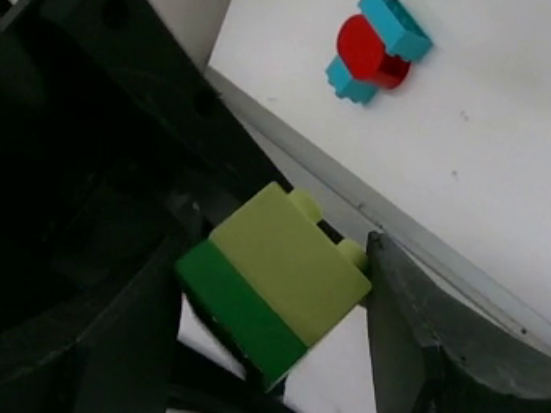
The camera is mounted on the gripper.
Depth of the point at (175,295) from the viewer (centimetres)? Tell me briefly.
Close to 13.7 cm.
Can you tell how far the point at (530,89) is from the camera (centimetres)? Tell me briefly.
Its depth is about 39.5 cm.
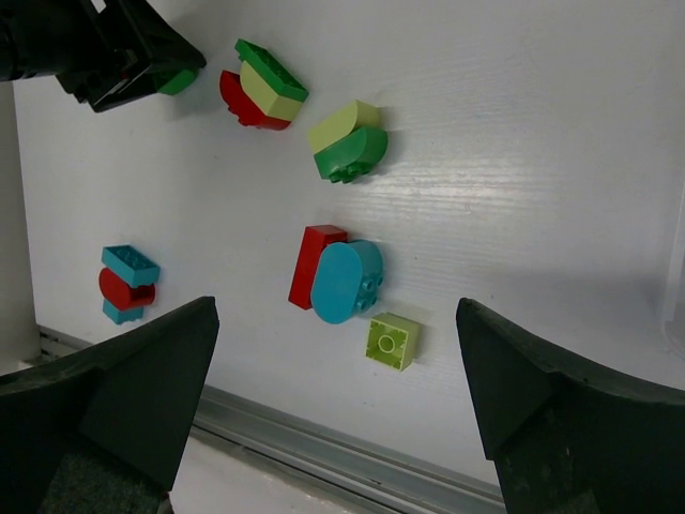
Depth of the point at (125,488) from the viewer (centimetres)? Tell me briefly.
Close to 9.1 cm.
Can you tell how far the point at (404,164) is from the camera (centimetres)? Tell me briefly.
Its depth is about 30.4 cm.
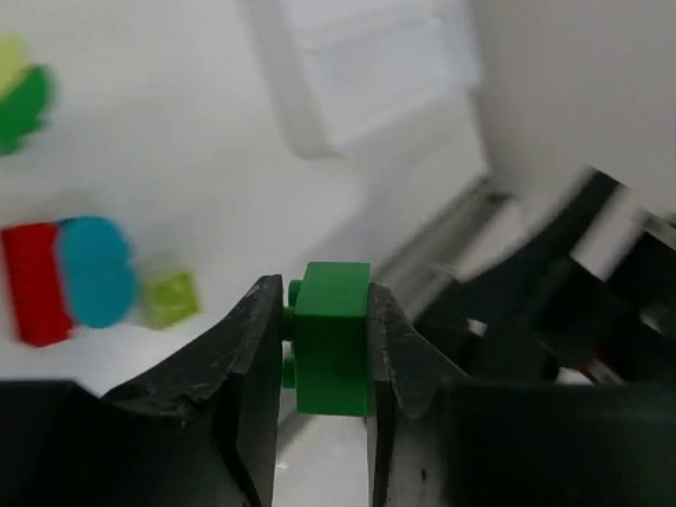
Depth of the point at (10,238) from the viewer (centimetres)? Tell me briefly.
Close to 28.6 cm.
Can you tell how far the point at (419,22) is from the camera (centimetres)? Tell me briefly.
Its depth is about 55.4 cm.
